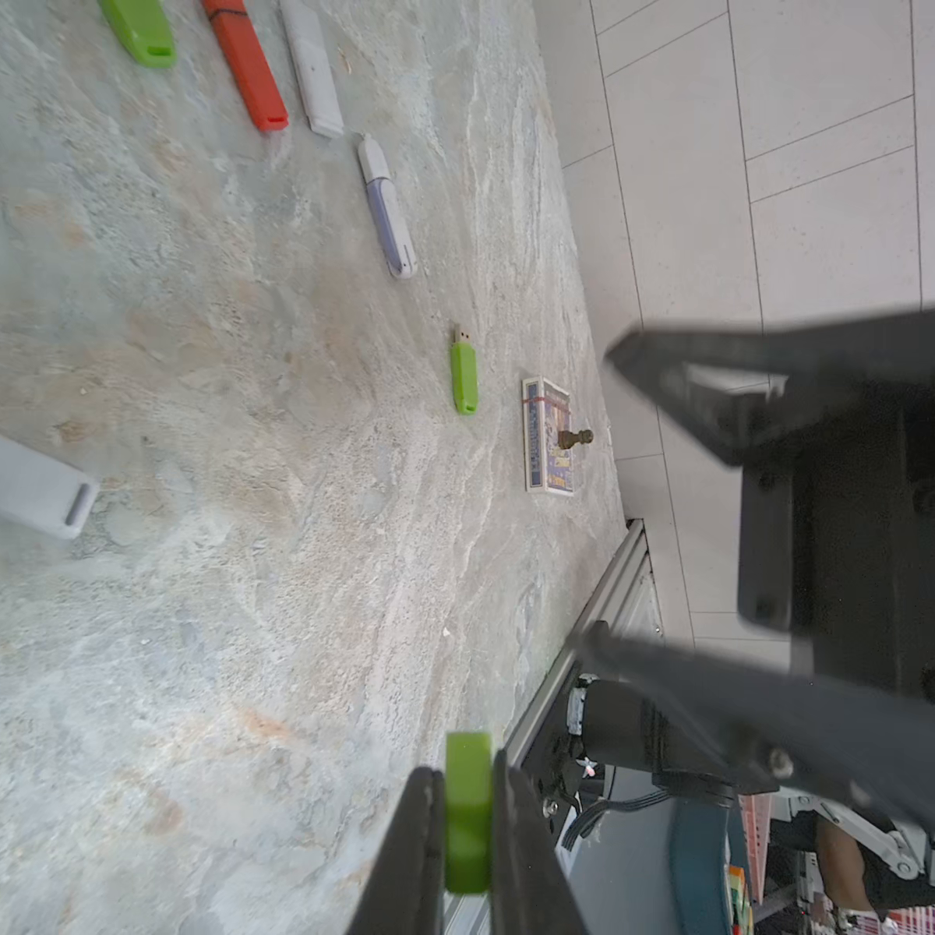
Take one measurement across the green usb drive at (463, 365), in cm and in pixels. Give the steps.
Actual span ≈ 5.3 cm
Edges: (461, 328), (467, 414)
Span in the image = √((467 - 461)² + (414 - 328)²) = 86 px
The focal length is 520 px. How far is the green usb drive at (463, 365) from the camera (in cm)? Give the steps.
Distance = focal length · actual span / span in the image = 520 · 5.3 / 86 = 32.0 cm
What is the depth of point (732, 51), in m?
0.504
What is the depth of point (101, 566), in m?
0.161
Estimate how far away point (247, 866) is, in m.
0.195
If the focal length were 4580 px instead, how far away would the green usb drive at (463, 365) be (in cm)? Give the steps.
Distance = focal length · actual span / span in the image = 4580 · 5.3 / 86 = 282.3 cm
